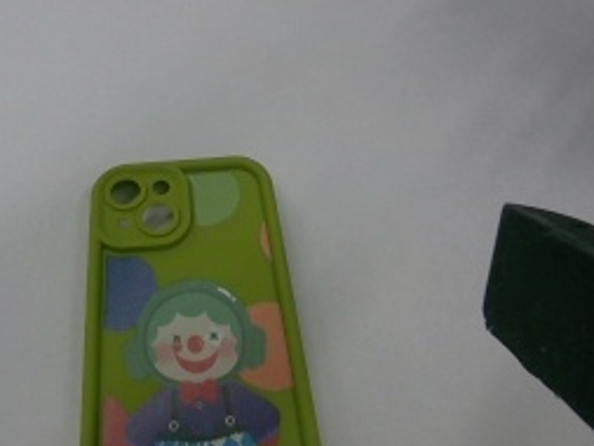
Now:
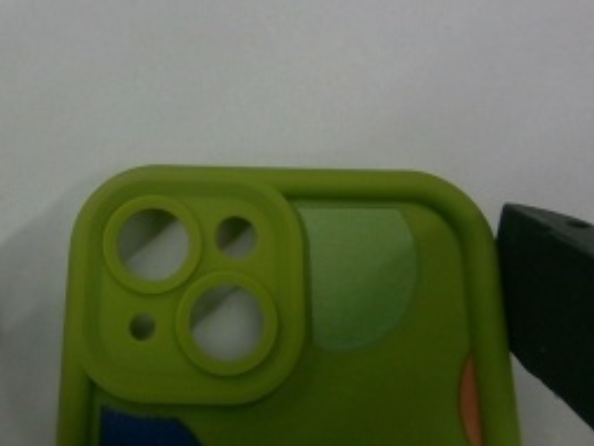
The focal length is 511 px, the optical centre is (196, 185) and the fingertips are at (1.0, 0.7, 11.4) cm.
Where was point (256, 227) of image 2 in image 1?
[169, 183]
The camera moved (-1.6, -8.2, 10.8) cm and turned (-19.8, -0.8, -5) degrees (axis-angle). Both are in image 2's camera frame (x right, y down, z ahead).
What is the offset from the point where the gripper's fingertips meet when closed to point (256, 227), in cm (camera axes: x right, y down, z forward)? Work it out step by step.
Same point in image 1: (169, 183)
Lens distortion: small
Without the rotation = (169, 183) rotated by (19.8, 0.8, 5) degrees = (183, -3)
Shift in y = -3 - 227 = -230 px
Pixels from centre = -3 - 185 = -188 px
Depth = (focal length * move down - pixels from centre * move ahead) / shift = (511 * (-8.2) - (-188) * 10.8) / (-230) = (-4190.2 - (-2030.4)) / (-230) = -2159.8 / (-230) = 9.4 cm
Right of the camera = (x - centre x) * depth / focal length = (256 - 196) * 9.4 / 511 = 1.1 cm
Down from the camera = (y - centre y) * depth / focal length = (227 - 185) * 9.4 / 511 = 0.8 cm
From the fingertips = (right, down, depth) - fingertips = (1.1, 0.8, 9.4) - (1.0, 0.7, 11.4) = (0.1, 0.1, -2.0) cm
Between the fingers? yes
